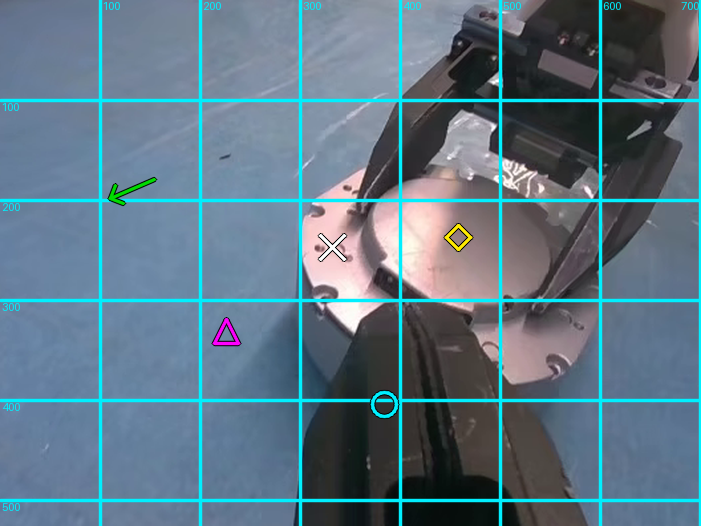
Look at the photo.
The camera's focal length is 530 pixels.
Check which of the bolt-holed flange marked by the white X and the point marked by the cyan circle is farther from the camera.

The bolt-holed flange marked by the white X.

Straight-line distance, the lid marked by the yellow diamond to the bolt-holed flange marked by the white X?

3.9 cm.

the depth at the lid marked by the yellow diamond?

16.0 cm.

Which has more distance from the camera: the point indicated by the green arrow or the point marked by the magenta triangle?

The point indicated by the green arrow.

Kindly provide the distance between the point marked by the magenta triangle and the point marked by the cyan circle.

12.5 cm.

